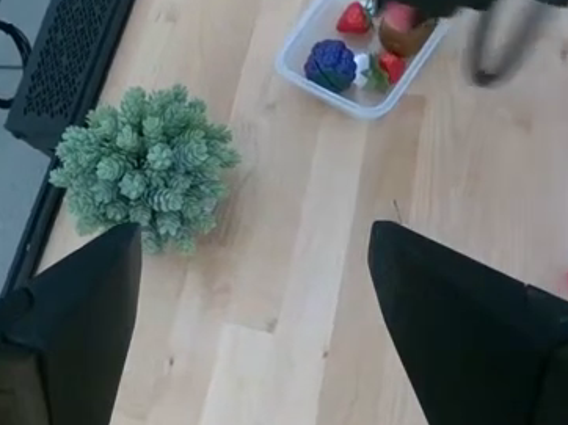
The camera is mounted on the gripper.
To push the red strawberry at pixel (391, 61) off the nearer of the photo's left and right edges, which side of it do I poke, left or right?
left
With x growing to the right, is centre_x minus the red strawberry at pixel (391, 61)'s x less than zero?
yes
